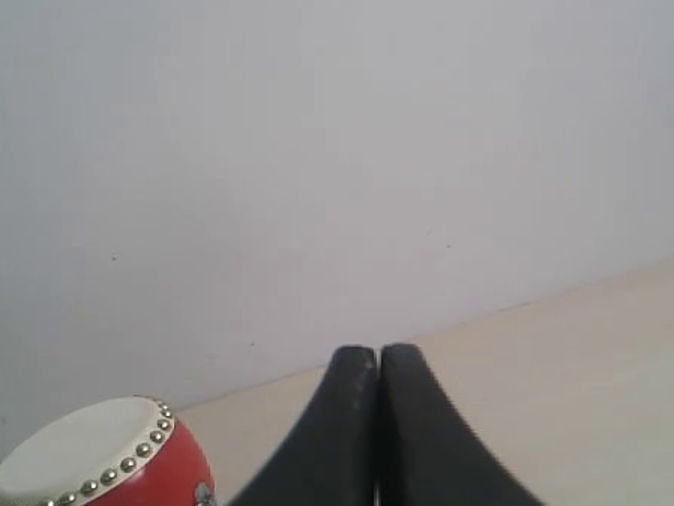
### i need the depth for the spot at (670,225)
approx. 0.666 meters

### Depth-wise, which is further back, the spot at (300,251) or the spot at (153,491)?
the spot at (300,251)

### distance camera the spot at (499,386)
approx. 0.583 meters

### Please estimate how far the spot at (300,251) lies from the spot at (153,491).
approx. 0.255 meters

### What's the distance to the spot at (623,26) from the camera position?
approx. 0.588 meters

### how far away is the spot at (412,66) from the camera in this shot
approx. 0.591 meters

